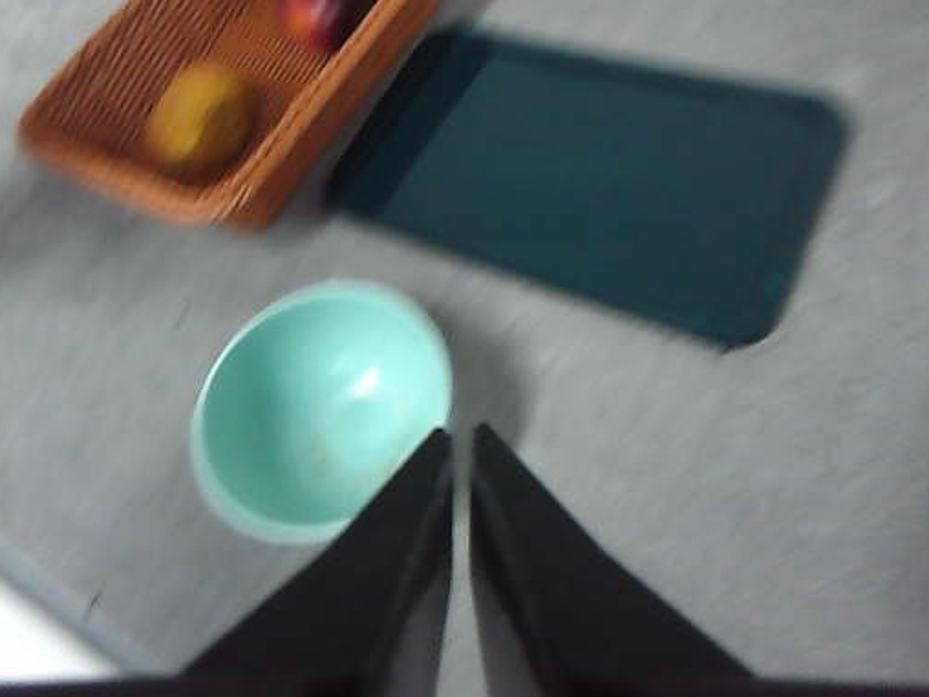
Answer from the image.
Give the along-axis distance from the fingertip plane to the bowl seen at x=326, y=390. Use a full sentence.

Moving straight along its axis, the tool tip reaches the level of the bowl seen at x=326, y=390 after 26.9 centimeters.

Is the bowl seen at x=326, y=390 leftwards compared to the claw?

yep

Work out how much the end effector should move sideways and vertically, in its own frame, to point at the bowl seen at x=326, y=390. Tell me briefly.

Move 6.8 centimeters left and 14.8 centimeters down.

